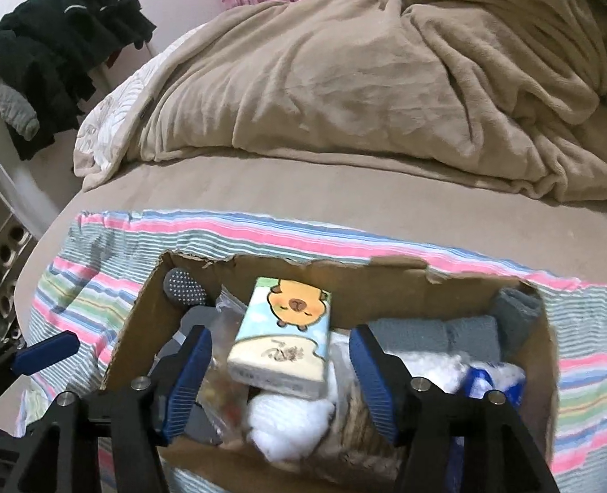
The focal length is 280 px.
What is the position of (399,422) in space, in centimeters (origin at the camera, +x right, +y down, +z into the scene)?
(2.8, 4.9, 6.4)

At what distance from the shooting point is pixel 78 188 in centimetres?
130.2

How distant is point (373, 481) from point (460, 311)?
0.349 ft

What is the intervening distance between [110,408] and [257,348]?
0.074 metres

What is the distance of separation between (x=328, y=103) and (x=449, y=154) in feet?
0.525

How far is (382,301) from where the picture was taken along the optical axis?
0.156 m

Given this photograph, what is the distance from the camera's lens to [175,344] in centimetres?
17.2

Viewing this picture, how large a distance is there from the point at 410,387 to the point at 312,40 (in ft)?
1.314

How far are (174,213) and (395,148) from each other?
0.281 metres

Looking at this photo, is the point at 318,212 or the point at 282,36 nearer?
the point at 318,212

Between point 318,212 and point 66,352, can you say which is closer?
point 66,352

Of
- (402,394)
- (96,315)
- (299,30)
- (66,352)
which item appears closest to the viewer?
(402,394)

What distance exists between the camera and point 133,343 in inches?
6.02

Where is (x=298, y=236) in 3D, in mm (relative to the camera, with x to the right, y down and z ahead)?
(-5, -8, 243)

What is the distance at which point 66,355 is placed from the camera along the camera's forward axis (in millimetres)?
129

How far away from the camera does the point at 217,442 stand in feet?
0.454

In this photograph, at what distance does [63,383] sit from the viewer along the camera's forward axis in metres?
0.200

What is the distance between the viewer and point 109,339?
0.205 meters

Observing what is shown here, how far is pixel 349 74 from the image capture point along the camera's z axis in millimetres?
285

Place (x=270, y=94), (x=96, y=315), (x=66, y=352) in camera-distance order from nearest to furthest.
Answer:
(x=66, y=352), (x=96, y=315), (x=270, y=94)

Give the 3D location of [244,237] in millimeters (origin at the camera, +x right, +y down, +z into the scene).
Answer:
(-54, -8, 252)

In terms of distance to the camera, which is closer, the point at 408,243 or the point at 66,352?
the point at 66,352

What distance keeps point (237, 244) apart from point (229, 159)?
229 mm
